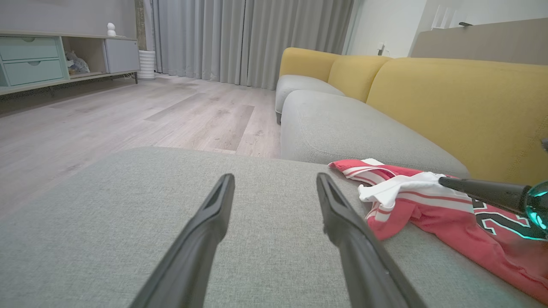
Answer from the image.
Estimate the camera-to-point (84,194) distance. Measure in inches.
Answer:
10.1 in
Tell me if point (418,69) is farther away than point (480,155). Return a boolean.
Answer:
true
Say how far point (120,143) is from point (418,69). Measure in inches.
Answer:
64.1 in
